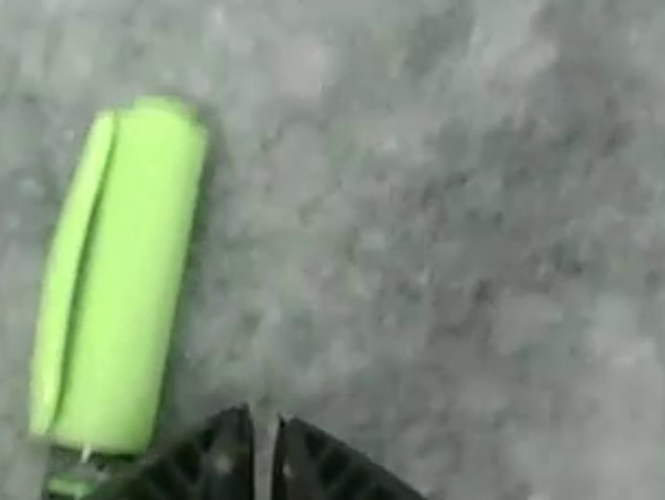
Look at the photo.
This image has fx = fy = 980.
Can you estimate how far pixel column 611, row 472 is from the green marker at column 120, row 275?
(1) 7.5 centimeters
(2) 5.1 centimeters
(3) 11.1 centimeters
(1) 7.5 centimeters
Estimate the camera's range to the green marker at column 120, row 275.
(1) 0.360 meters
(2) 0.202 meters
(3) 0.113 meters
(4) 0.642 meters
(3) 0.113 meters
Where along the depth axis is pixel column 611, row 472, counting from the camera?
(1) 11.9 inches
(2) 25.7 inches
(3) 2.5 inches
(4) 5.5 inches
(4) 5.5 inches
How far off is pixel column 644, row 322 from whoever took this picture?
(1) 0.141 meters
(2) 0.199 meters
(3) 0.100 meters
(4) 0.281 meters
(1) 0.141 meters
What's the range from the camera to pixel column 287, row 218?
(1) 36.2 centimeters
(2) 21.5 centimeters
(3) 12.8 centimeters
(3) 12.8 centimeters
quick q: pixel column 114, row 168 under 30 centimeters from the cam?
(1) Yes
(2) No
(1) Yes
